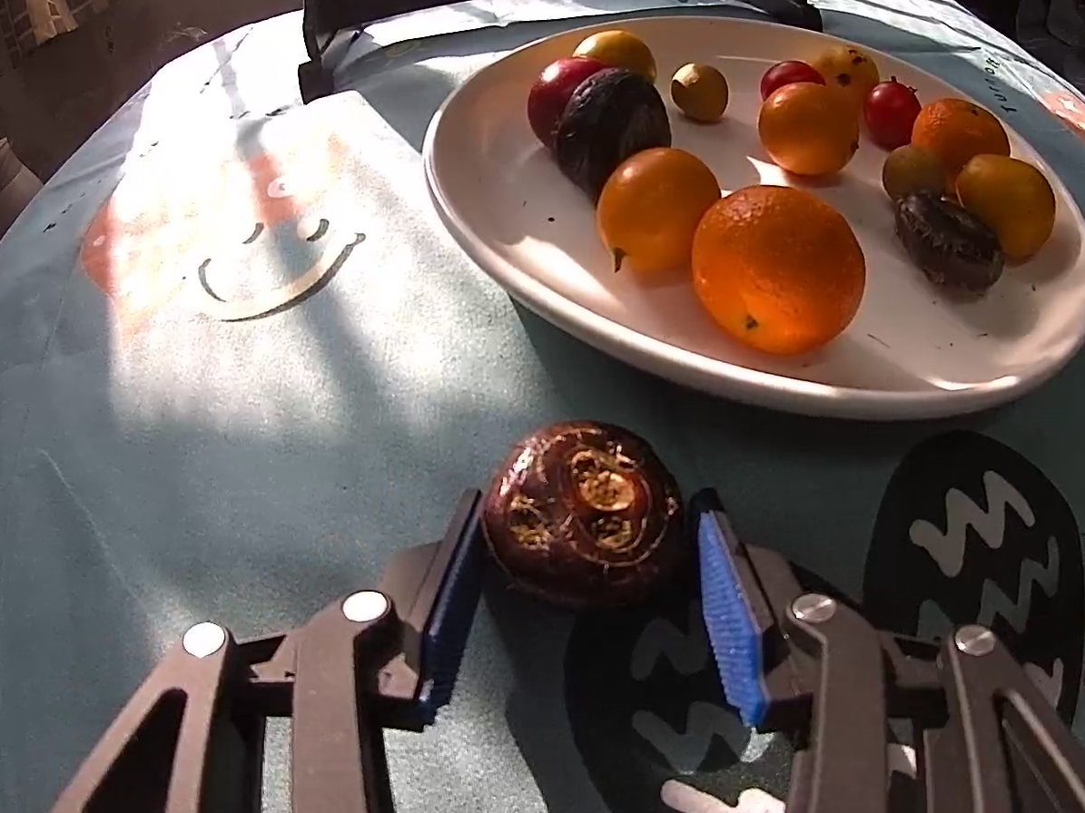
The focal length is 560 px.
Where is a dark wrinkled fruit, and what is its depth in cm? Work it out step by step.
Pixel: (585, 506)
Edge pixels: (483, 527), (682, 502)
Span in the image = √((682 − 483)² + (527 − 502)²) = 201 px
Real span ≈ 4.1 cm
Depth = focal length × real span ÷ span in the image = 560 × 4.1 ÷ 201 = 11.4 cm
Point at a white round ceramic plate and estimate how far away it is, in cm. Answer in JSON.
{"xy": [922, 351], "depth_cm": 14.4}
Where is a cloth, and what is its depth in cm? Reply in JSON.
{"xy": [141, 449], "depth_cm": 13.4}
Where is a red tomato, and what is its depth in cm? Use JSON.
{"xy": [892, 105], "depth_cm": 20.8}
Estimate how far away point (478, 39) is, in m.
0.319
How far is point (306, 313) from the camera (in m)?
0.172
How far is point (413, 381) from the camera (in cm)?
15.4
